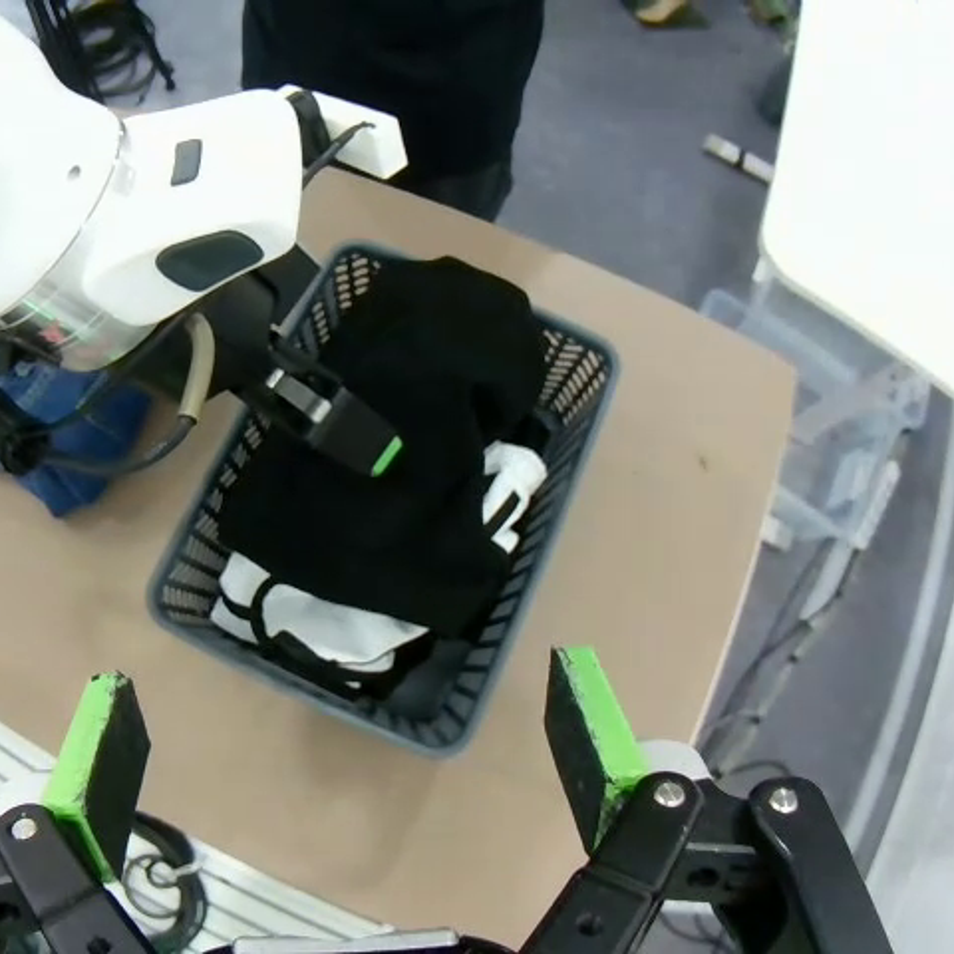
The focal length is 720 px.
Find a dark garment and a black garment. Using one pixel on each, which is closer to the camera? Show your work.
Dark garment: at (446, 64), depth ≈ 61.6 cm
Black garment: at (438, 346), depth ≈ 40.1 cm
Depths: 40.1 < 61.6
Answer: black garment
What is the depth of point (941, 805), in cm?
109.5
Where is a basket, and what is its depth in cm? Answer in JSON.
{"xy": [579, 358], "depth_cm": 50.7}
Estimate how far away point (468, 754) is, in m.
0.534
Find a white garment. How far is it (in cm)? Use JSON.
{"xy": [352, 636], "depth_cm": 44.1}
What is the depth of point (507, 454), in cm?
47.8
